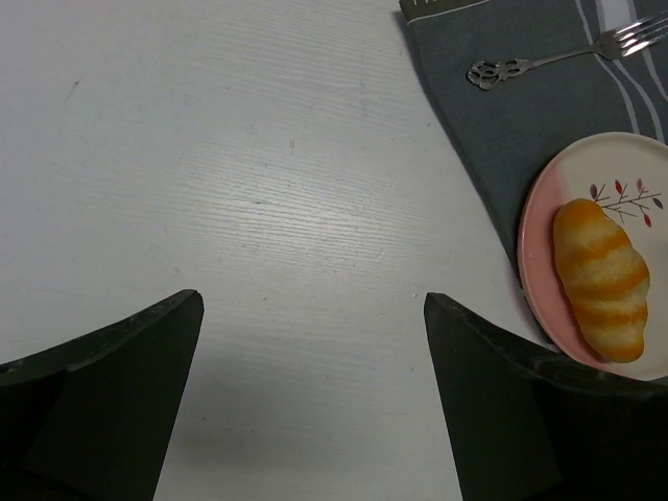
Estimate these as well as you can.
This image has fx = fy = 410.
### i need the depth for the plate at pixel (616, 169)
35.1 centimeters

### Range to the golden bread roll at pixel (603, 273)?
30.0 centimeters

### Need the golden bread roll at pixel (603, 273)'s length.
12.9 centimeters

